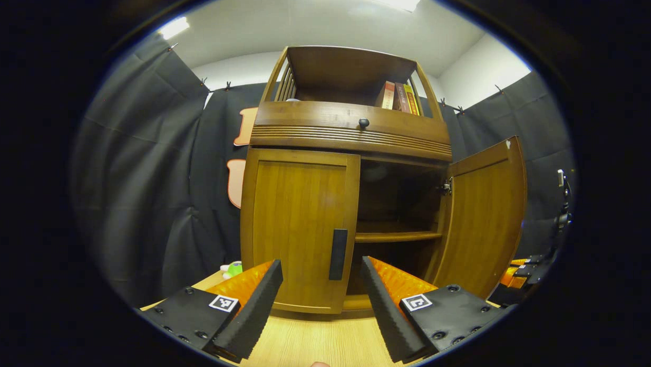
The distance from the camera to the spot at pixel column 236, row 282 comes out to 9 cm.
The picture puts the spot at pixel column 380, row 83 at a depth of 69 cm.
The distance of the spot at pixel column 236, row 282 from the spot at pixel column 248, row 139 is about 99 cm.
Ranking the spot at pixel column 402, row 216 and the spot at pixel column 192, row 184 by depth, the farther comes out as the spot at pixel column 192, row 184.
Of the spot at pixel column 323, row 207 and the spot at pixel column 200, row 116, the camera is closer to the spot at pixel column 323, row 207.
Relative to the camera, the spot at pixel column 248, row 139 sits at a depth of 91 cm.
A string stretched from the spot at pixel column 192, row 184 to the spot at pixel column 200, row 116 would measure 52 cm.
